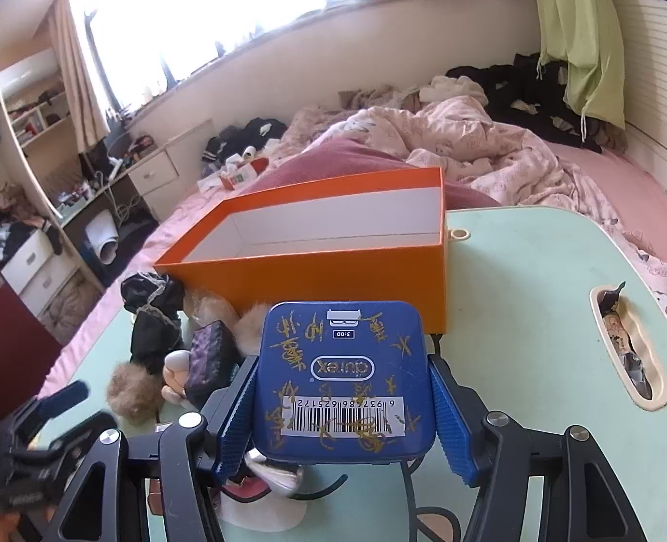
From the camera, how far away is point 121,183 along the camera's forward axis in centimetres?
151.2

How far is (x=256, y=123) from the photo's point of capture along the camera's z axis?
132.5 centimetres

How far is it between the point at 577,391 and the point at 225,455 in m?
0.170

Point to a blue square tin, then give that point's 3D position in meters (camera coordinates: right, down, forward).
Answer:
[343, 371], at (0.003, 0.035, 0.099)

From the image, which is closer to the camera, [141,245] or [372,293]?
[372,293]

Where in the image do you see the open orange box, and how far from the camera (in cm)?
(323, 269), 17.2 cm

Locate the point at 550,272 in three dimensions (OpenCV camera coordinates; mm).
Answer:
(169, -1, 187)

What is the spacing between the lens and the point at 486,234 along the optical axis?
0.250 m

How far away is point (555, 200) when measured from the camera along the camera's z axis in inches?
16.75

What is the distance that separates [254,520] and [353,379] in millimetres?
102

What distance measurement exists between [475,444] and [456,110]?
756 millimetres

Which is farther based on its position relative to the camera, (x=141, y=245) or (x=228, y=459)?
(x=141, y=245)

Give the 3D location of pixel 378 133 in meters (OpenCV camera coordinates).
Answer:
(0.092, -0.286, 0.565)

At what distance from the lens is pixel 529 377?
13.1 cm

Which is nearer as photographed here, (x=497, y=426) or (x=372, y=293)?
(x=497, y=426)

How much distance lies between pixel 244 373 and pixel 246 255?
0.847 ft

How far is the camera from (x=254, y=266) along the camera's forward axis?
18.5 centimetres

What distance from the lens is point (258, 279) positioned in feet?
0.631

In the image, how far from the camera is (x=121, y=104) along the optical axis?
1540mm
